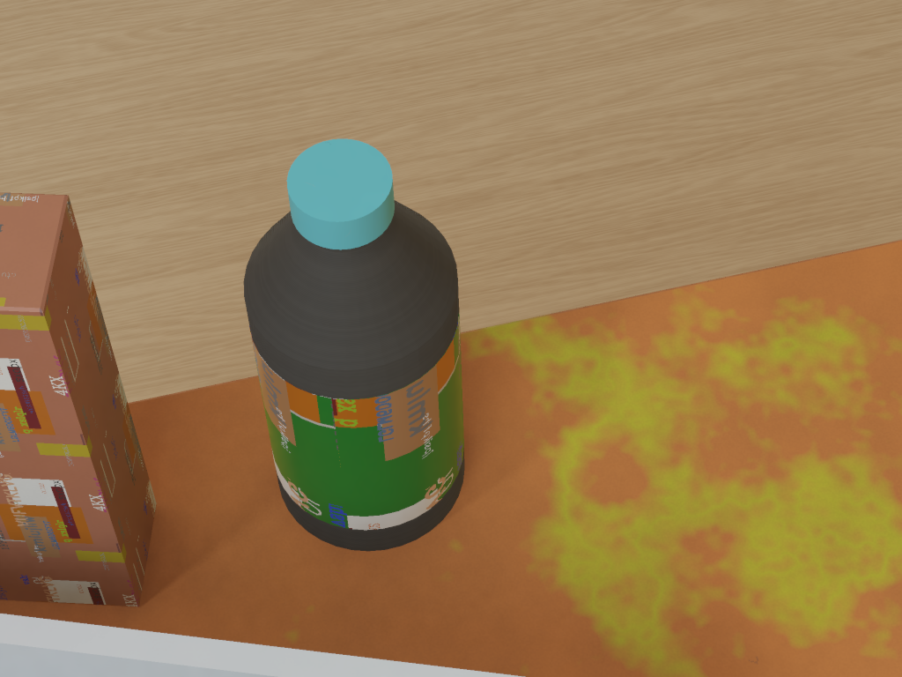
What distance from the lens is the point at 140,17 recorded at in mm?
1704

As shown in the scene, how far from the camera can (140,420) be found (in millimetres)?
735

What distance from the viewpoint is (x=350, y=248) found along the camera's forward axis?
0.591 metres

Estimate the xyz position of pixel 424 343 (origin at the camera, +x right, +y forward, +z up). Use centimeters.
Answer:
(-0.8, 61.6, -0.1)

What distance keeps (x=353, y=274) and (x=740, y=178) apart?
103.3cm

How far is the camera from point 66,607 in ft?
2.278

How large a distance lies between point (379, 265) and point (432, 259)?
0.024m

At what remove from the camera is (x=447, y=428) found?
0.667 m

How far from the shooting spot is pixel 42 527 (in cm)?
65.1

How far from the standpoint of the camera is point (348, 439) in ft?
2.111

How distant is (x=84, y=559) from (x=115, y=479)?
1.38 inches

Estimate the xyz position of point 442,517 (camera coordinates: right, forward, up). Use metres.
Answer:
(-0.003, 0.708, -0.061)

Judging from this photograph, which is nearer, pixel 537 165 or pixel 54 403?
pixel 54 403

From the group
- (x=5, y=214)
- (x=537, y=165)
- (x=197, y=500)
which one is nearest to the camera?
(x=5, y=214)

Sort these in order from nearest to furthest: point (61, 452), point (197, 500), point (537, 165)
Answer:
point (61, 452)
point (197, 500)
point (537, 165)

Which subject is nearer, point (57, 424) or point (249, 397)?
point (57, 424)

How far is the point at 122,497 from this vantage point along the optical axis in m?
0.660

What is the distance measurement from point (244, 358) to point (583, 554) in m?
0.837

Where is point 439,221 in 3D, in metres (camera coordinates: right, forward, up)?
(-0.008, 1.579, 0.089)

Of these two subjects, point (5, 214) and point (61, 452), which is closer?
point (5, 214)

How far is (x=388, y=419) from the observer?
637 mm

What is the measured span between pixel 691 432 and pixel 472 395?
7.8 cm

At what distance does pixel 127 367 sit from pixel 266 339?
912 mm
